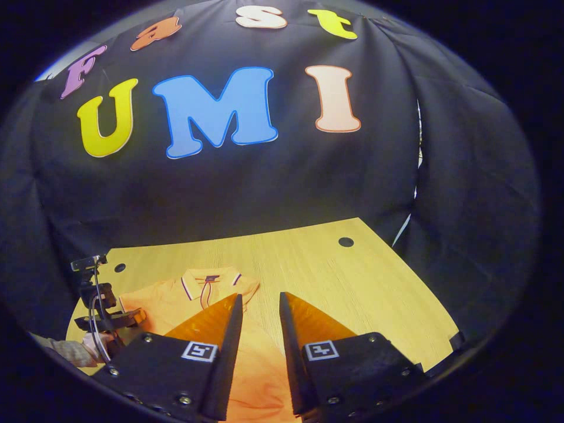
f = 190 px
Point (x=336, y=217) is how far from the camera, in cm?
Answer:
74.6 centimeters
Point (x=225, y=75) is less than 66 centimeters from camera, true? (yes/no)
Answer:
Yes
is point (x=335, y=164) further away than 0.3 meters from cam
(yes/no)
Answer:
Yes
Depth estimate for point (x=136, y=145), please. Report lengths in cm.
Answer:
44.7 centimeters
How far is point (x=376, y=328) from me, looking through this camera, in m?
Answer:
0.292 meters
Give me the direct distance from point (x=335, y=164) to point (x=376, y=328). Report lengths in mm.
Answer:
582 millimeters
